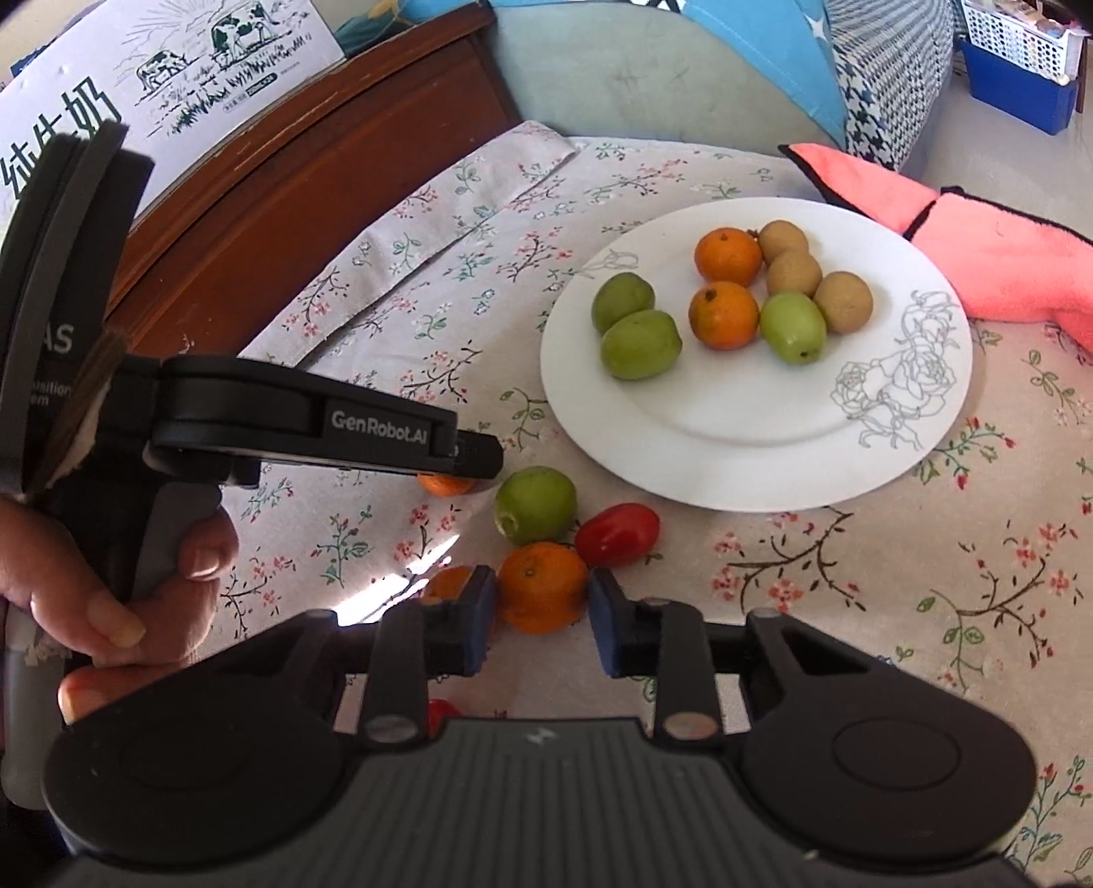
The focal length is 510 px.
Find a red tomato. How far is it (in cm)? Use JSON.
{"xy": [617, 535], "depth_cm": 17.2}
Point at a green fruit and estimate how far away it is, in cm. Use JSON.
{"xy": [535, 504], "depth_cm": 18.3}
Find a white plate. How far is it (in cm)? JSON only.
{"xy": [684, 451], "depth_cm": 18.7}
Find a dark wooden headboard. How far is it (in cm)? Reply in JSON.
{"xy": [287, 205], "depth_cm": 32.6}
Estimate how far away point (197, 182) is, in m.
0.26
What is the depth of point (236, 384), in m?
0.09
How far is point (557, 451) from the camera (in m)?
0.22
